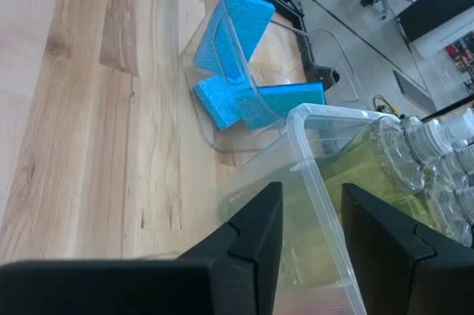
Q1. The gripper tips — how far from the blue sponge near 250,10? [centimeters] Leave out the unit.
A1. 31.1

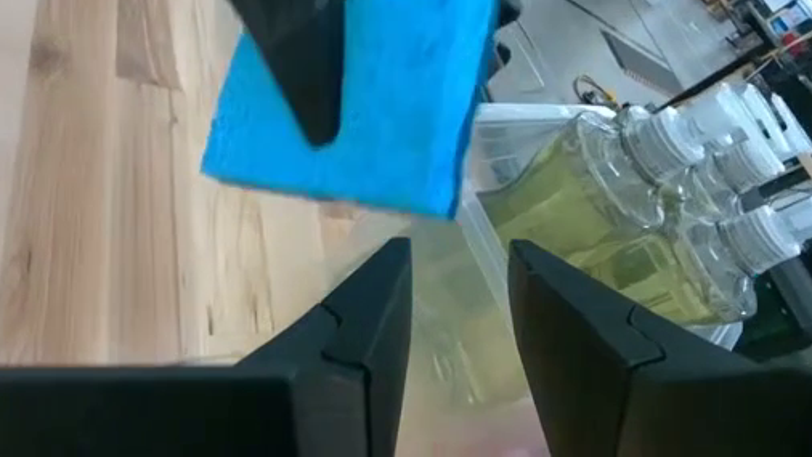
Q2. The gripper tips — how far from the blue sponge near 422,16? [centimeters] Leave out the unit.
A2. 6.6

